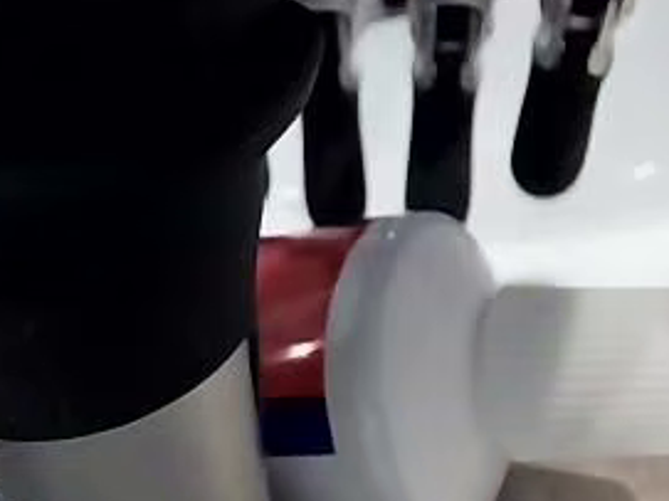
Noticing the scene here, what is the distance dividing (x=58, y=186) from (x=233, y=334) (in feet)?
0.08

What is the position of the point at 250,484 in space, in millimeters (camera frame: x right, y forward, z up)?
(-9, 92, -27)

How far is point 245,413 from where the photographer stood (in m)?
0.08

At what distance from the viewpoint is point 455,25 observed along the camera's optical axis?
0.14m

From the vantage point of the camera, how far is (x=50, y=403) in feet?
0.22

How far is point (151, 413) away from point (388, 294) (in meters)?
0.04

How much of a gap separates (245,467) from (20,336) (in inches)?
1.39

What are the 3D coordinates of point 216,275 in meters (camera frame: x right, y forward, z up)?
(-0.010, 0.063, -0.002)

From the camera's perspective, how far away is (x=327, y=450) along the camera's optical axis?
0.11 metres

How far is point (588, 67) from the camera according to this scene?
13.5 cm

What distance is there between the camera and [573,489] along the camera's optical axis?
0.12m

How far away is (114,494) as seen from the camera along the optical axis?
7.7cm

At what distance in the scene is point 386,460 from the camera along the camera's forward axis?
0.358 feet

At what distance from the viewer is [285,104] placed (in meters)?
0.06

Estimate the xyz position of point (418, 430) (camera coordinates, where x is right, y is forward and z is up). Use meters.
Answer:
(0.012, 0.110, -0.025)
